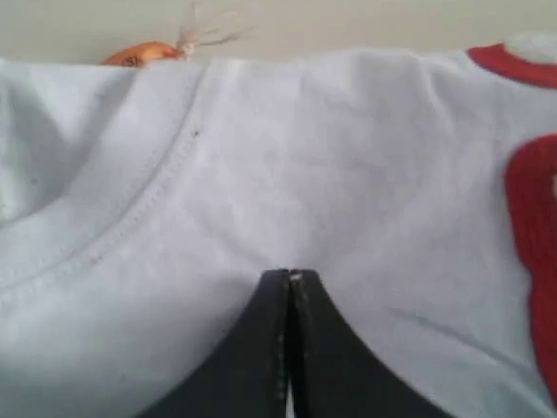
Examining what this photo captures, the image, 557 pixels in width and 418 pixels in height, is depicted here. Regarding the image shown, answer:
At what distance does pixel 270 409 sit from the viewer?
0.064 metres

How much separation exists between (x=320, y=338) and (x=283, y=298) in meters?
0.016

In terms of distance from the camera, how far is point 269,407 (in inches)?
2.55

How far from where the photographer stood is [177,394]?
6.9cm

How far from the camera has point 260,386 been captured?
70 millimetres

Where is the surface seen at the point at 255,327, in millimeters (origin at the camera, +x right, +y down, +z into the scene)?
(-4, 22, 89)

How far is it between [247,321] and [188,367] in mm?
50

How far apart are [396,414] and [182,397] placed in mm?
29

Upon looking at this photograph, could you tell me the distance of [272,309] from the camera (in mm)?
95

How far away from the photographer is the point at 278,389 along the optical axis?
0.072 m

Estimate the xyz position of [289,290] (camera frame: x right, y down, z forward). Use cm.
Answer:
(0.2, 1.8, 10.4)

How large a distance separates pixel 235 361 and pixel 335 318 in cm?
2.2

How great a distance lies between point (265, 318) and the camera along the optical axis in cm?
9.2

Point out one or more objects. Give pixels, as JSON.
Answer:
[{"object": "logo", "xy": [543, 231]}, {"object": "orange tag", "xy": [140, 54]}]

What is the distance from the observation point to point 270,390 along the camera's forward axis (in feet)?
0.229
